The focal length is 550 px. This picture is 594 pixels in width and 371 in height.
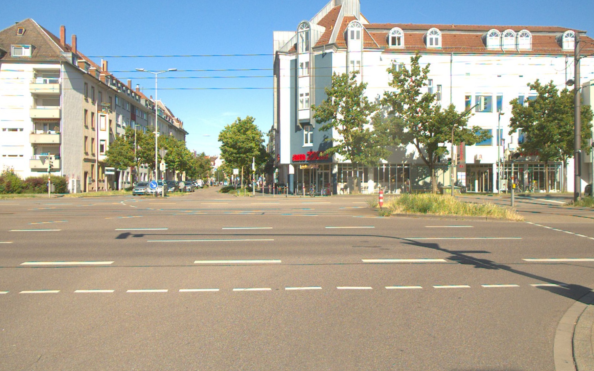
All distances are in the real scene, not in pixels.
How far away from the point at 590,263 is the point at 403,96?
42203 millimetres

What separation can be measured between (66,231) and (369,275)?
1024 cm

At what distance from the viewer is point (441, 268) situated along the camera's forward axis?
8922mm

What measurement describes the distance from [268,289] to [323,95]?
4706cm

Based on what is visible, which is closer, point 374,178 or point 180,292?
point 180,292

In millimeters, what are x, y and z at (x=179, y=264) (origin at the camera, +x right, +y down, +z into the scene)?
(-2050, 1314, 9561)

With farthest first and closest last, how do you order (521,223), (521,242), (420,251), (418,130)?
(418,130) → (521,223) → (521,242) → (420,251)

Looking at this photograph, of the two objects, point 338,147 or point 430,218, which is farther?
point 338,147

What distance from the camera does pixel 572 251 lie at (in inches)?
433

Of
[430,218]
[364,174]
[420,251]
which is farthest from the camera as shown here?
[364,174]

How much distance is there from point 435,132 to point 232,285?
45215mm

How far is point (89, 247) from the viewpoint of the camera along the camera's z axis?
12.0m

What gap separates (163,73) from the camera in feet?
145

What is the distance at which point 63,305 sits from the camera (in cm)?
661

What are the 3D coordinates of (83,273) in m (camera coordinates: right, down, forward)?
(-3.39, 1.32, 8.71)

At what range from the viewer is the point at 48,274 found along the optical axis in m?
8.64

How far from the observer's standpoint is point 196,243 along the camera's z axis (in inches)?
484

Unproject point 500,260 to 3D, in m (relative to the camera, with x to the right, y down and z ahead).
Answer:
(3.61, 1.28, 9.69)

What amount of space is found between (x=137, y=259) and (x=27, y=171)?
57.0 m

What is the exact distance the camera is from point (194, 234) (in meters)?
14.2

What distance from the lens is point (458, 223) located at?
55.8 ft

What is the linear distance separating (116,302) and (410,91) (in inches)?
1885

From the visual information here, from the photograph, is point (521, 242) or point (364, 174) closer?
point (521, 242)
